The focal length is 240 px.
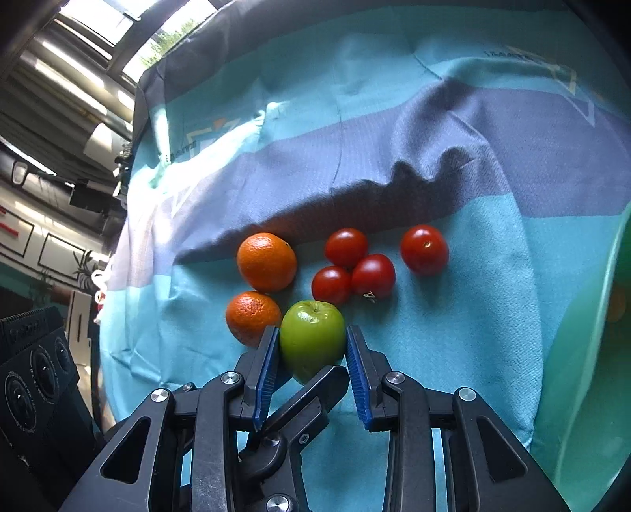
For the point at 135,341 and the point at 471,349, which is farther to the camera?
the point at 135,341

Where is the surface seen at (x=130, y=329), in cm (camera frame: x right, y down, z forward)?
(-28.3, 9.0, 28.7)

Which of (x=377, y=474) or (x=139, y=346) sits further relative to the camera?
(x=139, y=346)

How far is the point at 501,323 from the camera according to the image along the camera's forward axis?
93mm

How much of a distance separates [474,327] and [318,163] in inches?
7.08

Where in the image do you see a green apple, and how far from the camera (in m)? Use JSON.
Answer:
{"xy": [312, 339], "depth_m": 0.104}

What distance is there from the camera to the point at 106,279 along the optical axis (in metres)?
0.55

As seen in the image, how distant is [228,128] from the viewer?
0.34 meters

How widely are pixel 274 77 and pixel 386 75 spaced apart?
0.18m

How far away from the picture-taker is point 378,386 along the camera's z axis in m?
0.07

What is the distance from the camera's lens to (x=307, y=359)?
0.10 m

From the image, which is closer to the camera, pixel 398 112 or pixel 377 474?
pixel 377 474

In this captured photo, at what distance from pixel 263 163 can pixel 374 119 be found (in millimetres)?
134

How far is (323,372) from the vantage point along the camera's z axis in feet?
0.32

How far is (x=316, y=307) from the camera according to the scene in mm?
114

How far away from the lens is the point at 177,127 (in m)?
0.38

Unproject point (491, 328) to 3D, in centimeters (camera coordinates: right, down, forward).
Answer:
(9.2, 3.0, 10.0)

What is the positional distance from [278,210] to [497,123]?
215mm
